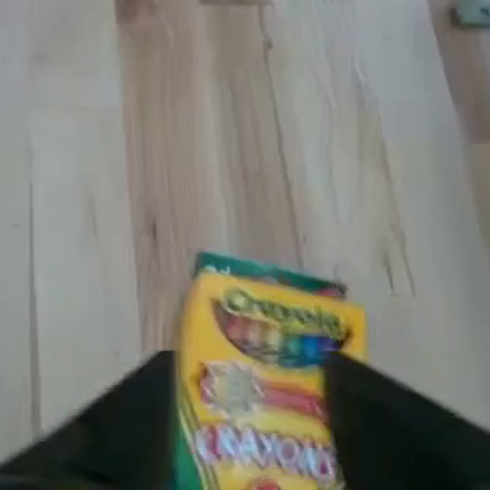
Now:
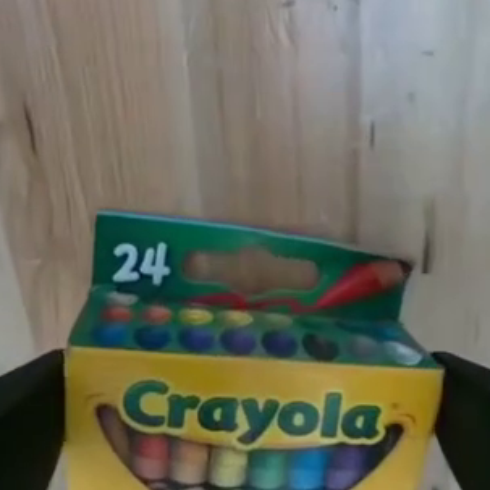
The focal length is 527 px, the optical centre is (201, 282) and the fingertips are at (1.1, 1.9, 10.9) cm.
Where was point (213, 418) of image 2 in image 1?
[267, 310]
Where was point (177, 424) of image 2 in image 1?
[249, 311]
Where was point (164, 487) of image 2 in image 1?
[241, 344]
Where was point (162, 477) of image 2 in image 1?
[241, 338]
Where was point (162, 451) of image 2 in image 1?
[242, 325]
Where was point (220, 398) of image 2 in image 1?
[270, 302]
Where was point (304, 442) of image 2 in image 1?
[309, 330]
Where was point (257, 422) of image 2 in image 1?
[287, 316]
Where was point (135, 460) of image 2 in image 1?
[228, 327]
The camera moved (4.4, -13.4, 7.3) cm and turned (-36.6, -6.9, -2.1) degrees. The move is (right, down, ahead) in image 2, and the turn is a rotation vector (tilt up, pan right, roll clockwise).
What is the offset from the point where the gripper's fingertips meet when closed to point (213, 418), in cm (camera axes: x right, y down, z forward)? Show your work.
Match in image 1: (267, 310)
Lens distortion: small
With the camera's turn undone = (267, 310) rotated by (36.6, 6.9, 2.1) degrees = (361, -68)
Disparity in y = -68 - 418 = -486 px
Pixels from centre = -68 - 282 = -350 px
Depth = (focal length * move down - pixels from centre * move ahead) / disparity = (527 * (-13.4) - (-350) * 7.3) / (-486) = (-7061.8 - (-2555)) / (-486) = -4506.8 / (-486) = 9.3 cm
Right of the camera = (x - centre x) * depth / focal length = (213 - 201) * 9.3 / 527 = 0.2 cm
Down from the camera = (y - centre y) * depth / focal length = (418 - 282) * 9.3 / 527 = 2.4 cm
Offset = (right, down, depth) - fingertips = (0.2, 2.4, 9.3) - (1.1, 1.9, 10.9) = (-0.9, 0.5, -1.6) cm
Between the fingers? yes
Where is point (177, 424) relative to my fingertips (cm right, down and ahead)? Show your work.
Match in image 1: (249, 311)
Lens distortion: small
With the camera's turn undone = (249, 311) rotated by (36.6, 6.9, 2.1) degrees = (339, -66)
Disparity in y = -66 - 424 = -490 px
Pixels from centre = -66 - 282 = -348 px
Depth = (focal length * move down - pixels from centre * move ahead) / disparity = (527 * (-13.4) - (-348) * 7.3) / (-490) = (-7061.8 - (-2540.4)) / (-490) = -4521.4 / (-490) = 9.2 cm
Right of the camera = (x - centre x) * depth / focal length = (177 - 201) * 9.2 / 527 = -0.4 cm
Down from the camera = (y - centre y) * depth / focal length = (424 - 282) * 9.2 / 527 = 2.5 cm
Offset = (right, down, depth) - fingertips = (-0.4, 2.5, 9.2) - (1.1, 1.9, 10.9) = (-1.5, 0.6, -1.7) cm
Between the fingers? yes
